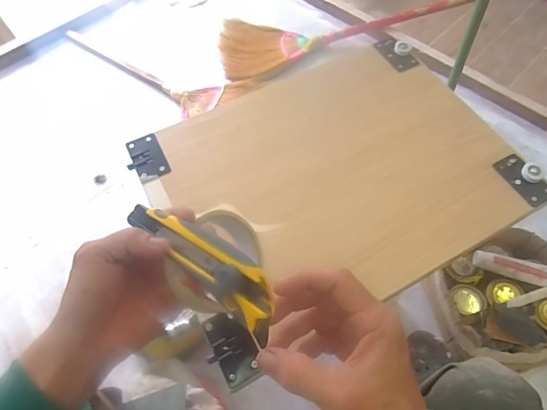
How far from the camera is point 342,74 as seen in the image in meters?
0.703

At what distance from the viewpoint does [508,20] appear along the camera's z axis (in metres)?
1.829

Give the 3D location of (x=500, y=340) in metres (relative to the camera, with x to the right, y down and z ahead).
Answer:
(0.401, 0.240, 0.676)

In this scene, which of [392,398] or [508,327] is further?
[508,327]

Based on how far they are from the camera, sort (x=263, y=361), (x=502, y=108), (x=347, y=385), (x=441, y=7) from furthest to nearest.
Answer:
(x=441, y=7), (x=502, y=108), (x=263, y=361), (x=347, y=385)

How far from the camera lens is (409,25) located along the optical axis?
1.881 metres

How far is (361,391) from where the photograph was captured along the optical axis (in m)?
0.230

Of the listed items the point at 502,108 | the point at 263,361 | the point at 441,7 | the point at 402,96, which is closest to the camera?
the point at 263,361

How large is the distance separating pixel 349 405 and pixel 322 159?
0.430 meters

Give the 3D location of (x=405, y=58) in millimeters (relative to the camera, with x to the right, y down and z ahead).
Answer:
(231, -255, 687)

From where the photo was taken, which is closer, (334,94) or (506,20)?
(334,94)

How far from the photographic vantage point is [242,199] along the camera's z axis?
59.1 cm

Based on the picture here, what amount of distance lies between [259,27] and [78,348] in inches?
48.75

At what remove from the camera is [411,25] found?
188.0 centimetres

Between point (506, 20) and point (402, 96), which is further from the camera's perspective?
point (506, 20)

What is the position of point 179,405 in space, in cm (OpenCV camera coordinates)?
(-11.5, 25.2, 52.6)

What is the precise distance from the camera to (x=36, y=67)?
1.269 meters

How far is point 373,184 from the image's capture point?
0.578 meters

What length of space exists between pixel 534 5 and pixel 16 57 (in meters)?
2.190

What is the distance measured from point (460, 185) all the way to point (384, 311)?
0.369m

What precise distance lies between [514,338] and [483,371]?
1.497ft

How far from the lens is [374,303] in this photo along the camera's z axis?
0.260 metres

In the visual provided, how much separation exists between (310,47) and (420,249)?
3.069 ft
